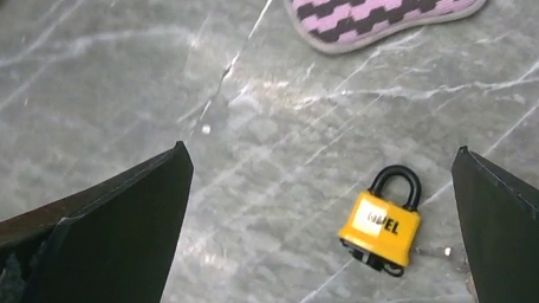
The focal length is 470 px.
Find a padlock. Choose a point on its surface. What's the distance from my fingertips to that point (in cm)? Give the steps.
Where the fingertips would meet: pixel (319, 160), depth ≈ 14.9 cm
Padlock: pixel (378, 232), depth ≈ 30.1 cm
Forward = object depth − fingertip depth = 30.1 − 14.9 = 15.2 cm
Right of the fingertips ≈ 3.3 cm
Down from the fingertips ≈ 6.5 cm
Straight-line distance = √(forward² + right² + down²) = √(15.2² + 3.3² + 6.5²) = 16.9 cm
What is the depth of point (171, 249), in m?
0.13
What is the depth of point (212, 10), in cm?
35.8
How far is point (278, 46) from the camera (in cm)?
35.1
